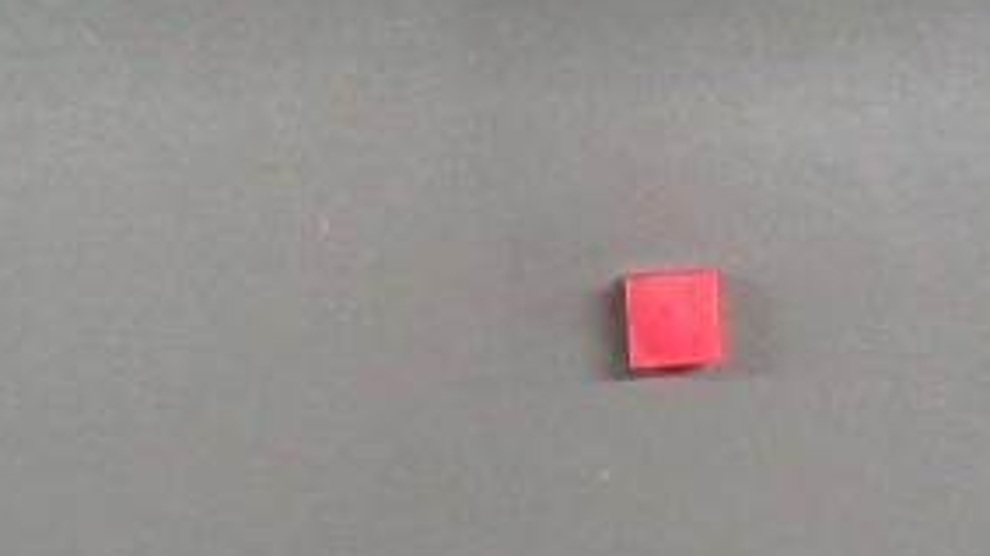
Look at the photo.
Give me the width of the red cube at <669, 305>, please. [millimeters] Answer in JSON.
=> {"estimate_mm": 35}
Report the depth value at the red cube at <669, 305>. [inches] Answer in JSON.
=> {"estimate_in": 20.7}
